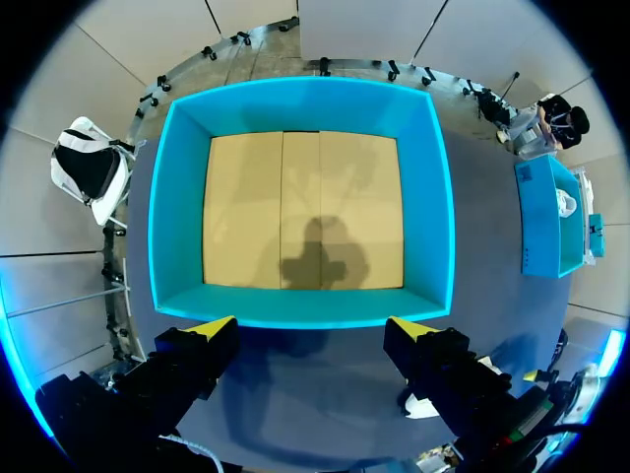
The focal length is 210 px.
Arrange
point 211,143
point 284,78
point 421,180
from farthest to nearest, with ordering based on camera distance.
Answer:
1. point 211,143
2. point 421,180
3. point 284,78

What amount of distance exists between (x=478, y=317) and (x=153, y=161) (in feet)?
2.71

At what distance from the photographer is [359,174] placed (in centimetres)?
33.9

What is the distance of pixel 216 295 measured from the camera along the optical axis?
0.28m

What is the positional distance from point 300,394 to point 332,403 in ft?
0.24

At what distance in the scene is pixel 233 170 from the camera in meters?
0.34

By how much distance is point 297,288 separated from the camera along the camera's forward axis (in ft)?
1.11

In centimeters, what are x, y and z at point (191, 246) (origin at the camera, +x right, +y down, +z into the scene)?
(-20.0, 0.9, 30.1)

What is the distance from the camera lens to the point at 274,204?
0.34 m

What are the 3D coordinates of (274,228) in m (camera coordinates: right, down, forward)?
(-0.064, -0.022, 0.338)

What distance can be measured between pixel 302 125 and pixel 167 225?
0.27 m

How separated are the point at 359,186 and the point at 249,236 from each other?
0.20 metres

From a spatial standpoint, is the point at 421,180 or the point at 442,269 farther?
the point at 421,180

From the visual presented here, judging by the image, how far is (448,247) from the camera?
8.21 inches

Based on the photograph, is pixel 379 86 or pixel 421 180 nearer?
pixel 379 86

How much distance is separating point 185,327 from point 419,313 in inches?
16.33

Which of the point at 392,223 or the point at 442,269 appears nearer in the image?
the point at 442,269

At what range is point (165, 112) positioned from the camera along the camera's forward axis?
3.506 feet

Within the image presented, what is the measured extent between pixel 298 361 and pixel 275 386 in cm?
8.7

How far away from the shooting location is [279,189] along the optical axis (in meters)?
0.34

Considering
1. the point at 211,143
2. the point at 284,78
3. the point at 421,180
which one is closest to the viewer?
the point at 284,78

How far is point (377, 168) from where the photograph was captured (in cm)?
33.9

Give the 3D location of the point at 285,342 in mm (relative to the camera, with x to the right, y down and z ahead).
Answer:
(-49, 182, 343)
